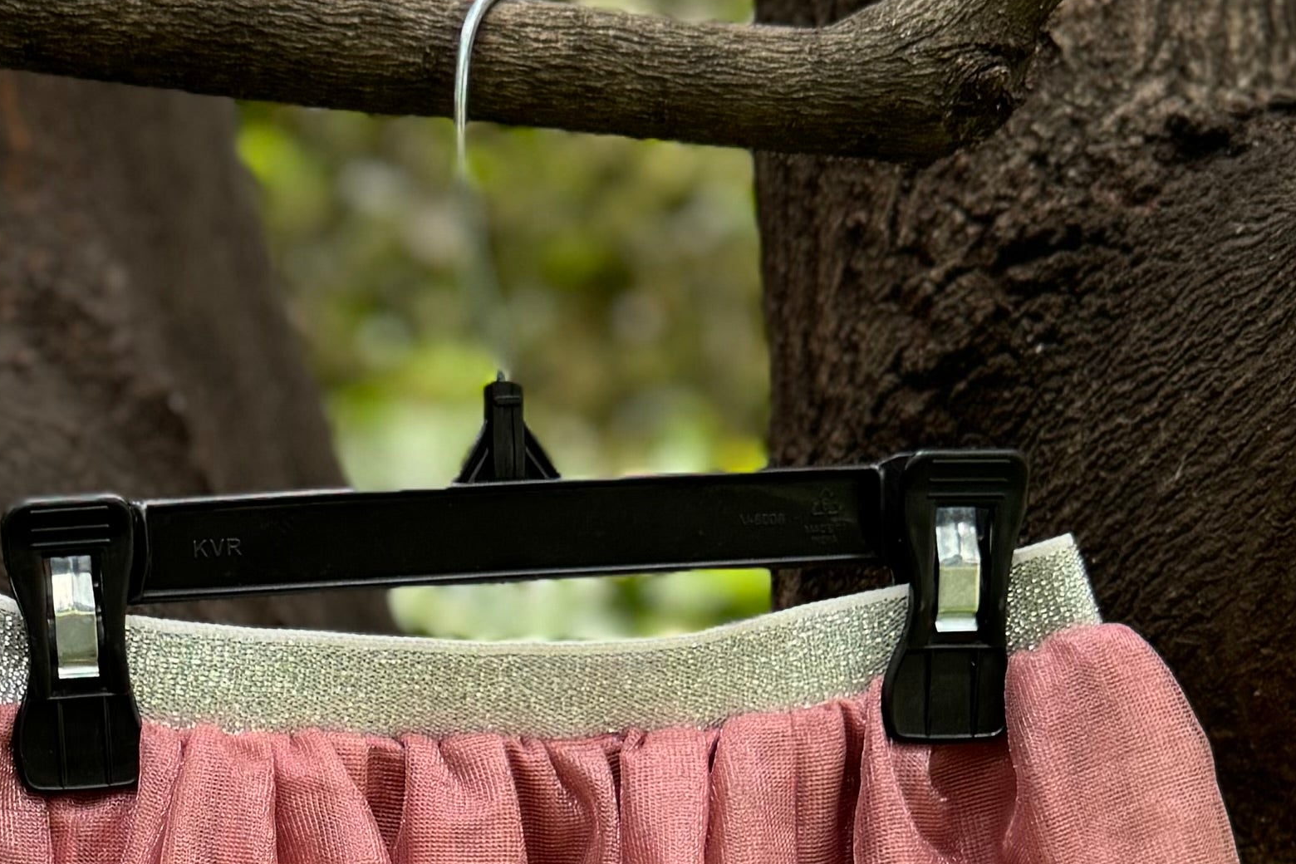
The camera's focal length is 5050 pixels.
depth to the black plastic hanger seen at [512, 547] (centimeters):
128
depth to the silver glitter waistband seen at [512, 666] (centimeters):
130
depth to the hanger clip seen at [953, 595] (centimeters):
128
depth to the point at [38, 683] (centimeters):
128
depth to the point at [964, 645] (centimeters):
128
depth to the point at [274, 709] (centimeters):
129
